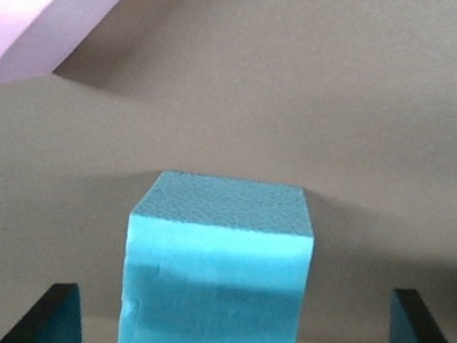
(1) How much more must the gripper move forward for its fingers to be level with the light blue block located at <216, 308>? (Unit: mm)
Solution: 7 mm
